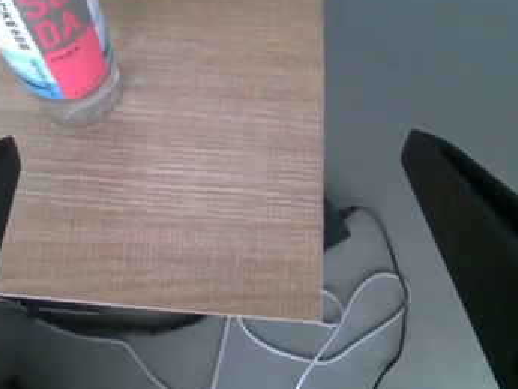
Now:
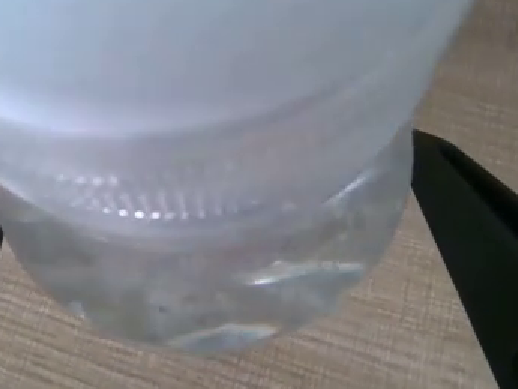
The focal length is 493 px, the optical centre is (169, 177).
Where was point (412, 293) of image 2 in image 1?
[199, 78]
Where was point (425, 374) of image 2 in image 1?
[211, 119]
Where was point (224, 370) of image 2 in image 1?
[93, 141]
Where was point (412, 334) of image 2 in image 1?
[201, 99]
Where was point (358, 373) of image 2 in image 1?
[172, 126]
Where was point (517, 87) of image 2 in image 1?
out of view
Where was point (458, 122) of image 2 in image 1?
out of view
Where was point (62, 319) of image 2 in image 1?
out of view
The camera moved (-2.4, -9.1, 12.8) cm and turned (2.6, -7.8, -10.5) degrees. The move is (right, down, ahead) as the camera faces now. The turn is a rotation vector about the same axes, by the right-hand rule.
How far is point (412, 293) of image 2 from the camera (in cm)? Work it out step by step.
Match in image 1: (199, 78)
Lens distortion: small
Corrected for the turn = (199, 78) rotated by (-2.6, 7.8, 10.5) degrees = (282, 113)
Disparity in y = 113 - 293 = -180 px
Pixels from centre = 113 - 177 = -64 px
Depth = (focal length * move down - pixels from centre * move ahead) / disparity = (493 * (-9.1) - (-64) * 12.8) / (-180) = (-4486.3 - (-819.2)) / (-180) = -3667.1 / (-180) = 20.4 cm
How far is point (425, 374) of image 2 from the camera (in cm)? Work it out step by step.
Match in image 1: (211, 119)
Lens distortion: small
Corrected for the turn = (211, 119) rotated by (-2.6, 7.8, 10.5) degrees = (287, 155)
Disparity in y = 155 - 374 = -219 px
Pixels from centre = 155 - 177 = -22 px
Depth = (focal length * move down - pixels from centre * move ahead) / disparity = (493 * (-9.1) - (-22) * 12.8) / (-219) = (-4486.3 - (-281.6)) / (-219) = -4204.7 / (-219) = 19.2 cm
